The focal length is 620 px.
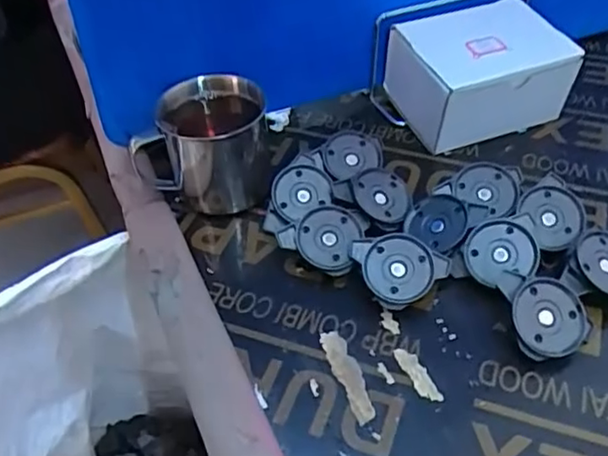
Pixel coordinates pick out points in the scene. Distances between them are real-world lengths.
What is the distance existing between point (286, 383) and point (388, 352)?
0.061 meters

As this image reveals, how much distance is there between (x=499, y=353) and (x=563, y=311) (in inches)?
1.68

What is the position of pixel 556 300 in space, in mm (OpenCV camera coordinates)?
(142, 40, 347)

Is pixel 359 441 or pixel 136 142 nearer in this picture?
pixel 359 441

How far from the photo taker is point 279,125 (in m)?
0.506

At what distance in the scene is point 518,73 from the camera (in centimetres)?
44.2

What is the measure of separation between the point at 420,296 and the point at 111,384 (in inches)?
18.22

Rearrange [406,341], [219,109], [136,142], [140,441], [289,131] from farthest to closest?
[140,441] > [289,131] > [219,109] > [136,142] > [406,341]

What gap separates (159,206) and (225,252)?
0.062 m

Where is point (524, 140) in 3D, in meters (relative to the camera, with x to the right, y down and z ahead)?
(0.176, -0.070, 0.493)

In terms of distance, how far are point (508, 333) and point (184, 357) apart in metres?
0.186

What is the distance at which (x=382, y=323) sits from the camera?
1.196ft

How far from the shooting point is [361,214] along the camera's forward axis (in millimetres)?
406

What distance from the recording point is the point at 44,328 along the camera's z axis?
53.5cm

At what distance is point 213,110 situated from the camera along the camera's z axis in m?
0.451

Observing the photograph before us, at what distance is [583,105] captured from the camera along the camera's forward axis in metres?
0.511

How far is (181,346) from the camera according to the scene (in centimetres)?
34.9

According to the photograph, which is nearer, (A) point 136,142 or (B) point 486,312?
(B) point 486,312

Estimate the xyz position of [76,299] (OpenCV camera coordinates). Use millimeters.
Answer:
(-203, 64, 549)

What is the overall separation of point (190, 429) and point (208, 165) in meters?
0.400

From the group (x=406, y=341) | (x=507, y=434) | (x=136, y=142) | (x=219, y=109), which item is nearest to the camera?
(x=507, y=434)

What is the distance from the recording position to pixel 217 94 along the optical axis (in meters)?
0.445
